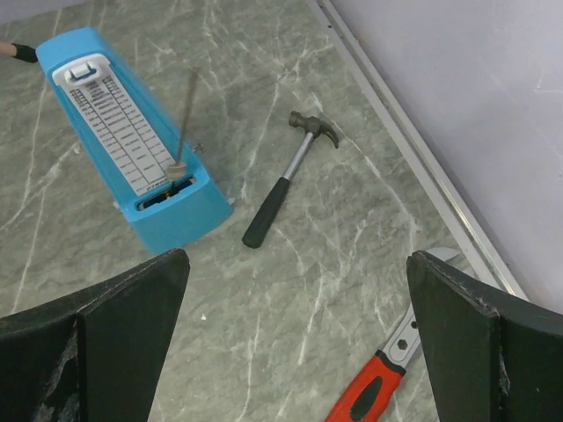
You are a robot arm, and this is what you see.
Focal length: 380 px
From where this photo was taken, how far away is the small hammer @ (288, 180)?
approx. 40.5cm
Tell me how far into the scene the red-handled wrench @ (376, 391) sits, measured from the camera.
approx. 31.1cm
More than 85cm between the camera and the point at (210, 359)?
no
i need the depth for the point at (41, 355)
approx. 7.3cm
Which one is less deep in the scene, the point at (537, 232) or the point at (532, 90)?
the point at (532, 90)
Based on this photo, what's the distance between the point at (559, 258) and the small hammer @ (288, 180)?
approx. 26.5cm
